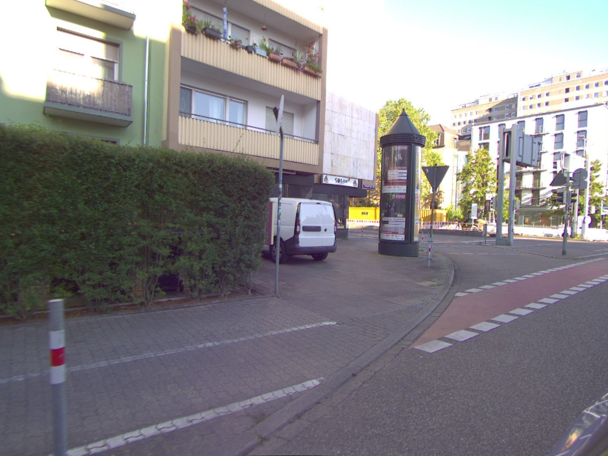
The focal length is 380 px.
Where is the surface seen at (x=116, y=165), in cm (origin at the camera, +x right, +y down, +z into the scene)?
(-263, -85, 520)

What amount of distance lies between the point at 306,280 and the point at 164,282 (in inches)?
121

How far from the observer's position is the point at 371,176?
77.7 ft

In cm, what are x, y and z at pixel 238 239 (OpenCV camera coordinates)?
(-114, 19, 652)

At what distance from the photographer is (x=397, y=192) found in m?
14.1

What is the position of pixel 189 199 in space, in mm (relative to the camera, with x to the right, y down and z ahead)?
(-1831, -441, 5957)

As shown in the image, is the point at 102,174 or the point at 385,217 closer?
the point at 102,174

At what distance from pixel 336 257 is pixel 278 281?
17.1ft

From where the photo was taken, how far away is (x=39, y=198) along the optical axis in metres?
4.70

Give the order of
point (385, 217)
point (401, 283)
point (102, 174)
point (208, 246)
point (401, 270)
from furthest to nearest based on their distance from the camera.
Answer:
1. point (385, 217)
2. point (401, 270)
3. point (401, 283)
4. point (208, 246)
5. point (102, 174)

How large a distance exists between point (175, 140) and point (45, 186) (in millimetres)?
7812

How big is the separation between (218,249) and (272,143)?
30.0ft

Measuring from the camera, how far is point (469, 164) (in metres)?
56.4

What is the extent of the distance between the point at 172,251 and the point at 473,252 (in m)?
15.0

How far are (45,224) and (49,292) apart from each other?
0.98m

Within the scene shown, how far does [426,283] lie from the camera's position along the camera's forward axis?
8.89 meters

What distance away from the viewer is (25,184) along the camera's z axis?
4613 millimetres

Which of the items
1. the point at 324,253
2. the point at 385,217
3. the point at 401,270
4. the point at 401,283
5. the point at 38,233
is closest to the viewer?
the point at 38,233

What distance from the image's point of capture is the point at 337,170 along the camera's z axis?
2166 centimetres

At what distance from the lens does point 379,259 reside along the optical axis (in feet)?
39.6

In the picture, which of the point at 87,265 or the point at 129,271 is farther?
the point at 129,271

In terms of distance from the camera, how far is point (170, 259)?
6.17 m

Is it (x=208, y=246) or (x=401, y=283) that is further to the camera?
(x=401, y=283)
